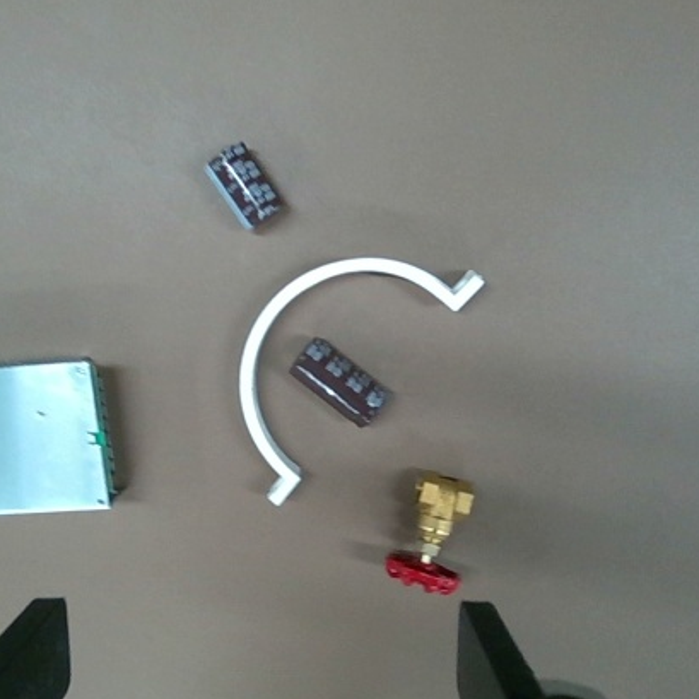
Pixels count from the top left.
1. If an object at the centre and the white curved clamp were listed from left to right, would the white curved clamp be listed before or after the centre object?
after
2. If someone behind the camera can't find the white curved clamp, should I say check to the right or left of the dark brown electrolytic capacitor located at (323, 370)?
right
